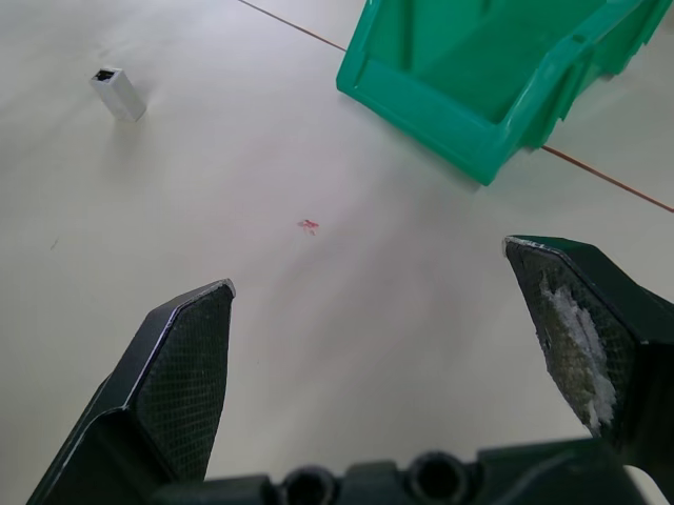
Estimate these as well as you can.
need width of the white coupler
About 2.6 cm.
